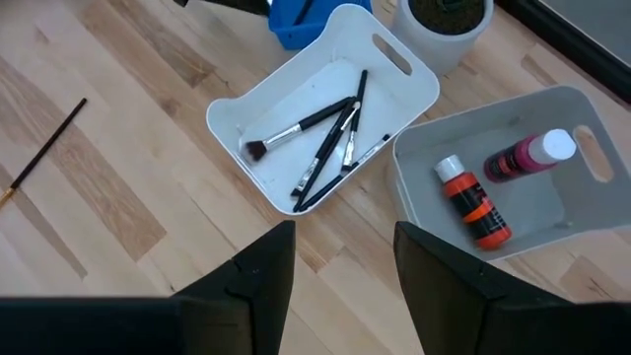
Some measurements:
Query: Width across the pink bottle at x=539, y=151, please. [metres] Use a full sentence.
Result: To grasp the pink bottle at x=539, y=151, the gripper must open about 0.032 metres.
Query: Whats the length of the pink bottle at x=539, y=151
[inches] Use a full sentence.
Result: The object referred to as the pink bottle at x=539, y=151 is roughly 3.7 inches long.
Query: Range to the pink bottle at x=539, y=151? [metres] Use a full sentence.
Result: The z-distance from the camera to the pink bottle at x=539, y=151 is 0.272 metres.
